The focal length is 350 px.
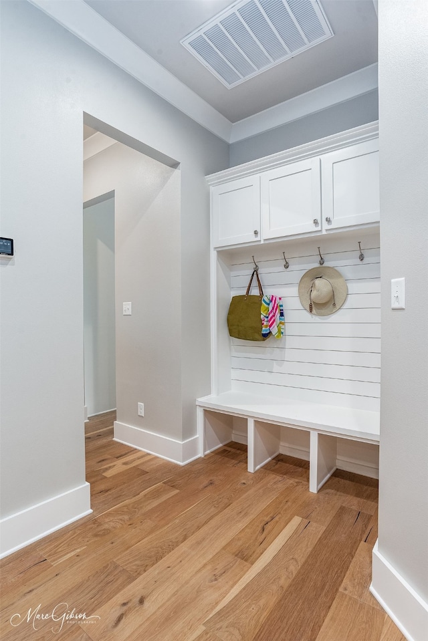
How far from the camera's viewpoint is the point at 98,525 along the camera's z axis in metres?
1.83

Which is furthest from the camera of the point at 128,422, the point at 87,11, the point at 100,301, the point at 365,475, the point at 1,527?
the point at 100,301

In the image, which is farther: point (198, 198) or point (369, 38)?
point (198, 198)

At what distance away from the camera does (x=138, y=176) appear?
2.82 m

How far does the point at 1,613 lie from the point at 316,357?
2160 millimetres

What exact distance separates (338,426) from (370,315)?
78 centimetres

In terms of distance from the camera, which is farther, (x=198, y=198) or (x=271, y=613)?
(x=198, y=198)

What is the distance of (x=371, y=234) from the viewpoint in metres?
2.27

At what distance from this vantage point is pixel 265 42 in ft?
6.87

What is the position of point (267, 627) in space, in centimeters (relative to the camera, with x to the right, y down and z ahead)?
(19, 109, 123)

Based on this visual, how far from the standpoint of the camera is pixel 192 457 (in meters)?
2.64

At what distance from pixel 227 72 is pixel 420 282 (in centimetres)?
205

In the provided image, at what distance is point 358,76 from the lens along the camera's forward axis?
93.0 inches

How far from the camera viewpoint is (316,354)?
8.40ft

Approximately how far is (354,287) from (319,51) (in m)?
1.50

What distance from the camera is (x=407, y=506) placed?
1.20 m

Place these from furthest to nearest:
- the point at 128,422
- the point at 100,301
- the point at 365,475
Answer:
the point at 100,301, the point at 128,422, the point at 365,475

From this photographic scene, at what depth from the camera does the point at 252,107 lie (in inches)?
109

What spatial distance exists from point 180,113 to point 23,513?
268cm

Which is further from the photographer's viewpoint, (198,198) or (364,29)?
(198,198)

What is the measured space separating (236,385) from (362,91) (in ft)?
7.76

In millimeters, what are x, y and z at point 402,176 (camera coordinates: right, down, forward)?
(666, -510, 1228)

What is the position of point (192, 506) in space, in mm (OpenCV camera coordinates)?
(-121, 1074, 2004)
